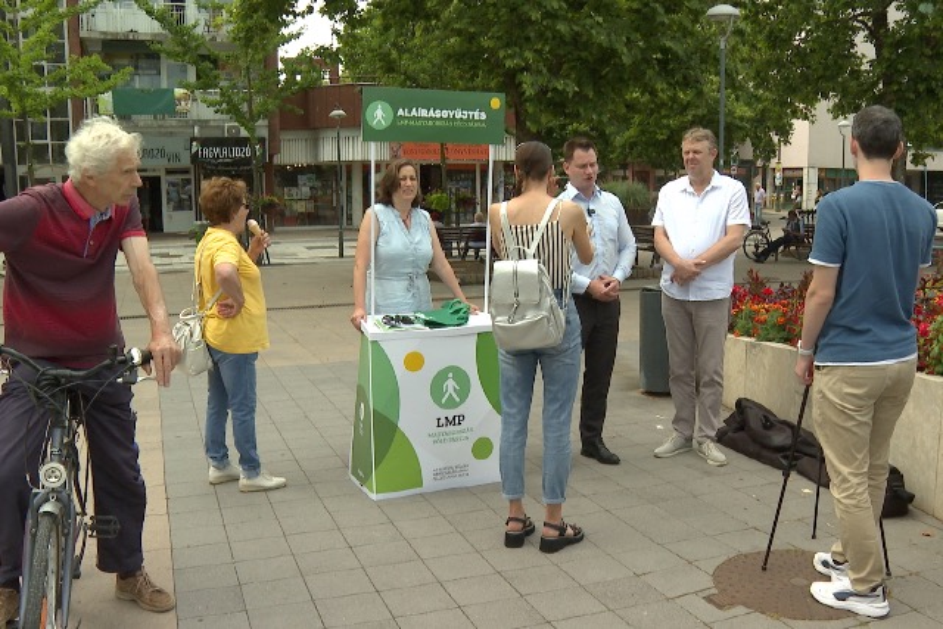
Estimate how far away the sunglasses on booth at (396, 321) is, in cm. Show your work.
Endpoints: (381, 321), (416, 320)
Actual size ≈ 19.3 cm
Apparent size = √((416 - 381)² + (321 - 320)²) = 35 px
Focal length ≈ 980 px
Distance = focal length × actual size / apparent size = 980 × 19.3 / 35 = 540.4 cm
